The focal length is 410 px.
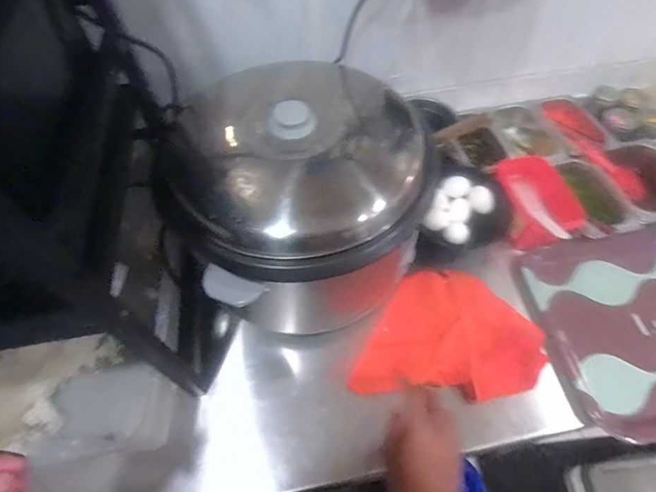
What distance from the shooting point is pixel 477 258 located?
2.455ft

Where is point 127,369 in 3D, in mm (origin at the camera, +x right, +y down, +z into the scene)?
(-313, 190, 654)

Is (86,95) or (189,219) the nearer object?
(86,95)

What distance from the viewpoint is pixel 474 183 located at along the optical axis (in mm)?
754

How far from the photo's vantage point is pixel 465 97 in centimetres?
84.2

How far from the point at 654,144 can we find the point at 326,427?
824 mm

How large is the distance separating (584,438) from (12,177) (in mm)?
1468

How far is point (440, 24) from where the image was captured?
0.692m

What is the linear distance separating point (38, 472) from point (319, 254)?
1.534 ft

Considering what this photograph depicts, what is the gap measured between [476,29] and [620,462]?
47.79 inches

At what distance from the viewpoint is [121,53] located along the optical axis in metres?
0.501

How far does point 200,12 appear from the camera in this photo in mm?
603

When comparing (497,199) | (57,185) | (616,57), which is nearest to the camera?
(57,185)

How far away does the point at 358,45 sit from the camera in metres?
0.662

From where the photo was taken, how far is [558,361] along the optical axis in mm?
641

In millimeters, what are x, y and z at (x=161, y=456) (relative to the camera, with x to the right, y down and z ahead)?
(-233, 290, 595)

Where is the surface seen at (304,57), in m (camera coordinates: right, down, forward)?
(-0.042, -0.339, 0.709)

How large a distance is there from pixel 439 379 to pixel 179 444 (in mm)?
381

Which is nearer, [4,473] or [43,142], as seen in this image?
[4,473]

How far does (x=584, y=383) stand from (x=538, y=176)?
14.10 inches

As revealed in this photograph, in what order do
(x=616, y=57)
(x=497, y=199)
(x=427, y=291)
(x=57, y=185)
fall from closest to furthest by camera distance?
(x=57, y=185)
(x=427, y=291)
(x=497, y=199)
(x=616, y=57)

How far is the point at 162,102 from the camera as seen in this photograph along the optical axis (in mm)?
569

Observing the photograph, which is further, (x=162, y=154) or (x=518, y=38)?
(x=518, y=38)
